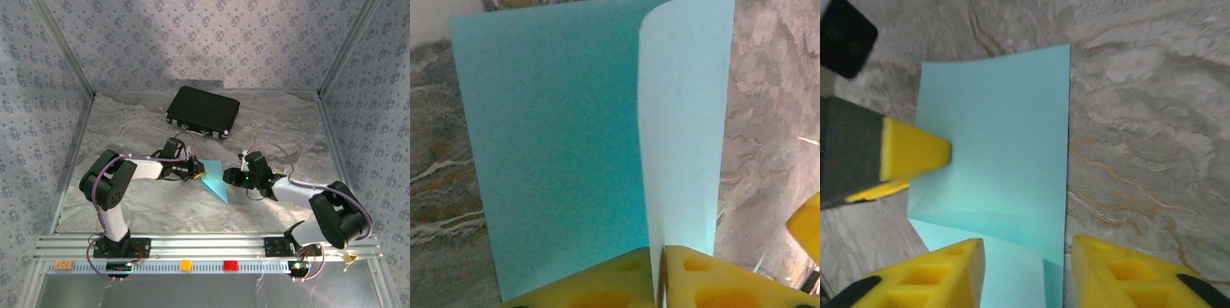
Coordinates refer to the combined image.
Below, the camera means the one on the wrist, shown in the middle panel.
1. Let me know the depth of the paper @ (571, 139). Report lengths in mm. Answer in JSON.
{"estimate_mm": 86}
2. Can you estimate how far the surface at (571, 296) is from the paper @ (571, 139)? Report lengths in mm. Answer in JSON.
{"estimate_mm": 32}
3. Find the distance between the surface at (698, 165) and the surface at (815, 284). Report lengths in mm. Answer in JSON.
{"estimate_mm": 431}
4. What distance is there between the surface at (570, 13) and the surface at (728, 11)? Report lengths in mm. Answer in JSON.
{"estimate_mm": 72}
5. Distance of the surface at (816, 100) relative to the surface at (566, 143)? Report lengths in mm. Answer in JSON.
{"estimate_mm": 225}
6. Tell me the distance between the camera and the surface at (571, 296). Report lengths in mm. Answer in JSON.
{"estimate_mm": 72}
